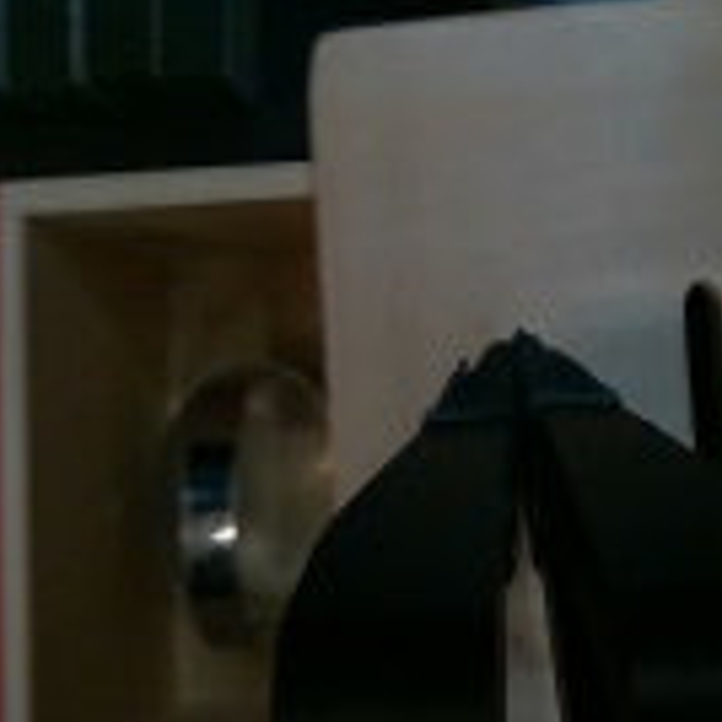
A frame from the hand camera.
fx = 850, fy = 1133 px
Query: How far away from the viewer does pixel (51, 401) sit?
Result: ~18.9 cm.
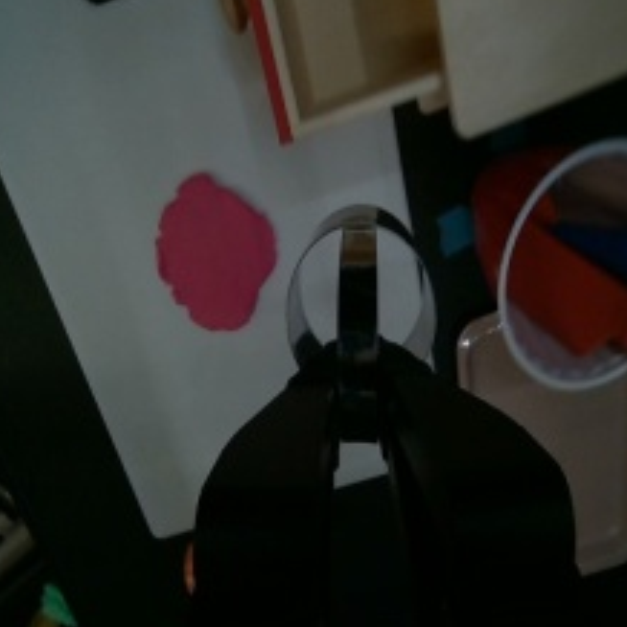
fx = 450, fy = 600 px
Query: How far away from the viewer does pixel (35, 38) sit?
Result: ~30.4 cm.
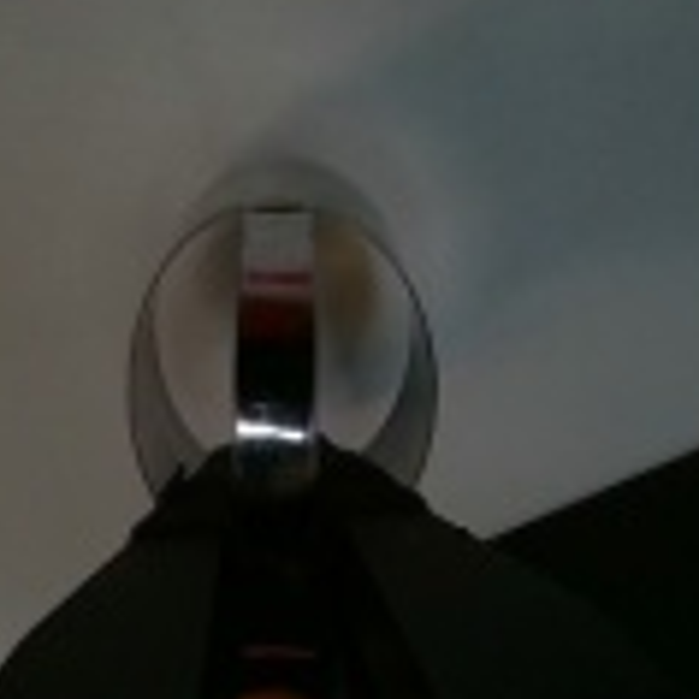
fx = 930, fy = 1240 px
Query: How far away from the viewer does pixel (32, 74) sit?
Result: ~19.8 cm.
